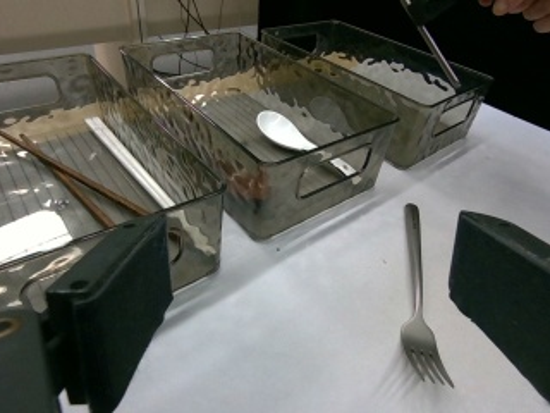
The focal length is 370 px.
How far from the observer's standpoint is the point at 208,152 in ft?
1.015

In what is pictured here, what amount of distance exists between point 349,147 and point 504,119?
0.379 meters

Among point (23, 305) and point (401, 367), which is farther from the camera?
point (401, 367)

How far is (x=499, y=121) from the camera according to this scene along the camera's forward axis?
533mm

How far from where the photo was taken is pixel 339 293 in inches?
10.66

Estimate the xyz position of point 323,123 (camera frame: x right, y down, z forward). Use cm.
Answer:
(5.3, -9.0, 40.3)

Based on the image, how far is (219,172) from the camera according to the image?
30.8 centimetres

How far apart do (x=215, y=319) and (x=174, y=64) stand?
0.322 meters

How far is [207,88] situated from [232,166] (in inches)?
9.27

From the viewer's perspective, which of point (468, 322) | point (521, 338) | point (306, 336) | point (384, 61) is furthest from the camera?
point (384, 61)

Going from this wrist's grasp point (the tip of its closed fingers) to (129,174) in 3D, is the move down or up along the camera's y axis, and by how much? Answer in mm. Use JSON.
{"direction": "up", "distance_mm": 37}

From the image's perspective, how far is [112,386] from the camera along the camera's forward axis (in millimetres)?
69

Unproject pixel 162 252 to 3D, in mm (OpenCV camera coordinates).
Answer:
(-28, 11, 94)

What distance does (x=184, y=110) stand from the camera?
31.8 cm

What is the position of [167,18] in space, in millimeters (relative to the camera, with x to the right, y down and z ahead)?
(-336, -590, 1169)

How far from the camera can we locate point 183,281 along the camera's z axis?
9.98 inches

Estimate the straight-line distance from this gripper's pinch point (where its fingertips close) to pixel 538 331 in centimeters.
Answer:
6.1

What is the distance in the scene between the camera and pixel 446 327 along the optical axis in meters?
0.258

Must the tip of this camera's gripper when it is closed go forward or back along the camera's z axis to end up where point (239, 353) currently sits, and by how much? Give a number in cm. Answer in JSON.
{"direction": "forward", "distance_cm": 11.5}

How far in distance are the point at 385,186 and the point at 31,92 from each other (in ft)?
1.214

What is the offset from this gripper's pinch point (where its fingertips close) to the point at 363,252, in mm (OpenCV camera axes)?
(61, 30, 192)

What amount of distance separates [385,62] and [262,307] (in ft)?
1.392

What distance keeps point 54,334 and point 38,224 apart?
267mm

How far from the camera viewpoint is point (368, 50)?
0.546 metres

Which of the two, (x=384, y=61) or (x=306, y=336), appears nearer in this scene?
(x=306, y=336)

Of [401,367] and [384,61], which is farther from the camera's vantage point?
[384,61]

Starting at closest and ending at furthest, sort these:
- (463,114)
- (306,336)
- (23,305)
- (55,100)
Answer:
(23,305), (306,336), (55,100), (463,114)
